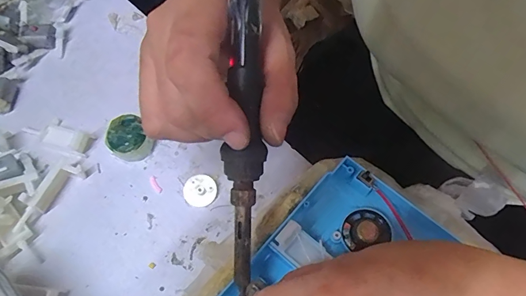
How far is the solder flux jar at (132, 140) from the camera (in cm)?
28.1
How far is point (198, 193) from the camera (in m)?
0.268
